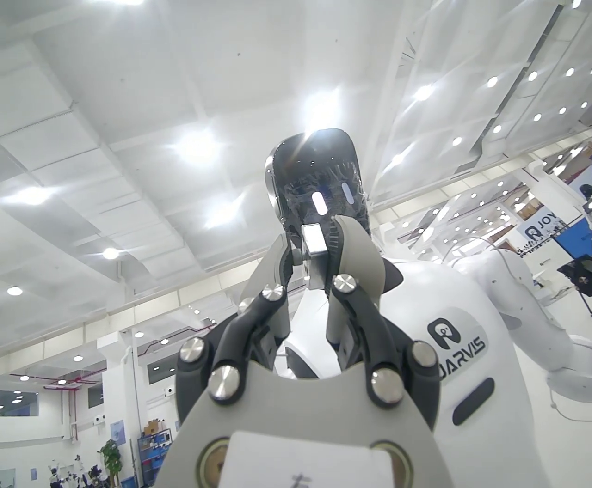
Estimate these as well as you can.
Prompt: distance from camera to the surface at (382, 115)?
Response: 3820 mm.

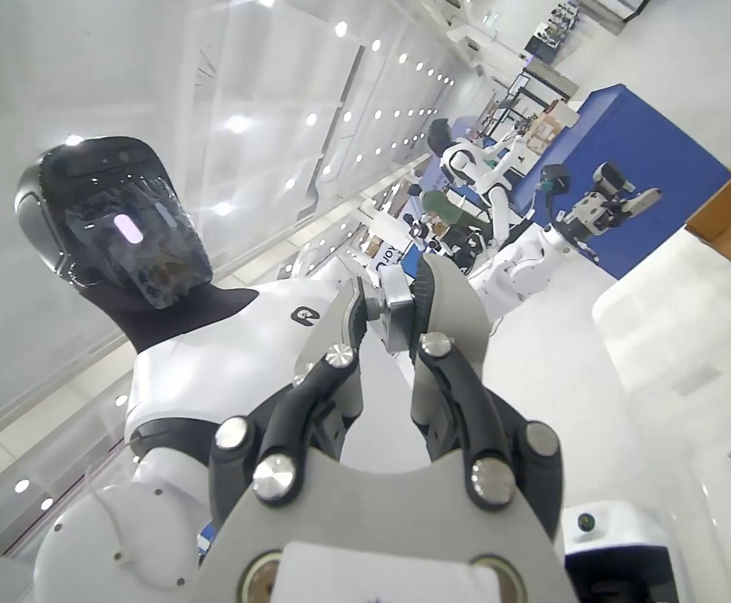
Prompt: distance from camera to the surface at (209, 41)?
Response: 2982 mm.

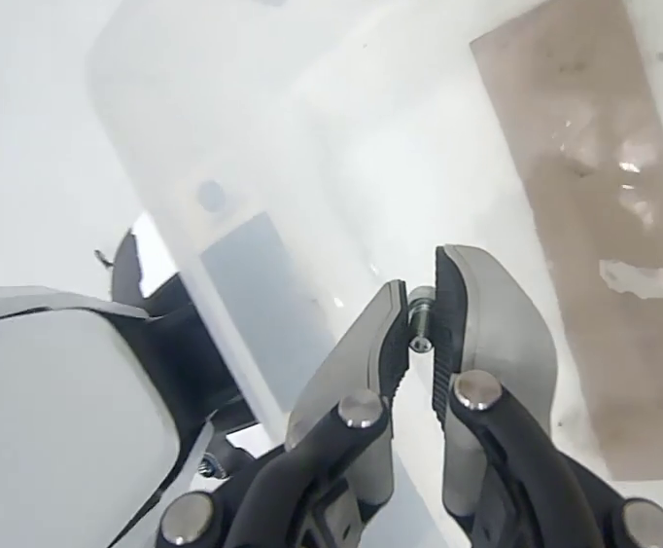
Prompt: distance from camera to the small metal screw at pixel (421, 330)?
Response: 117 mm.

